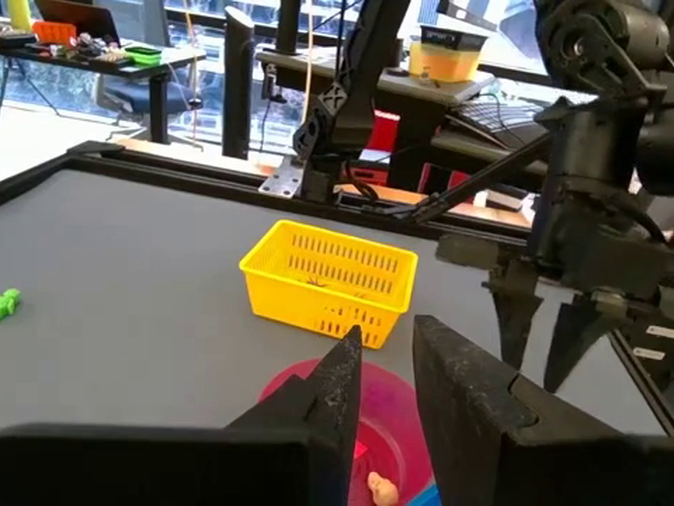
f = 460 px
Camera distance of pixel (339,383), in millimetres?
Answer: That's 70 mm.
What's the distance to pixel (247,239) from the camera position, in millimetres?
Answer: About 572 mm from the camera.
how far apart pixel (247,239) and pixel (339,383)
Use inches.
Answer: That's roughly 20.3 in.
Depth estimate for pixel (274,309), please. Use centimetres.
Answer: It's about 43.1 cm away.
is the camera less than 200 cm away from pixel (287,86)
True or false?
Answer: true
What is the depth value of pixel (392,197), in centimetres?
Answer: Looks like 76.0 cm.
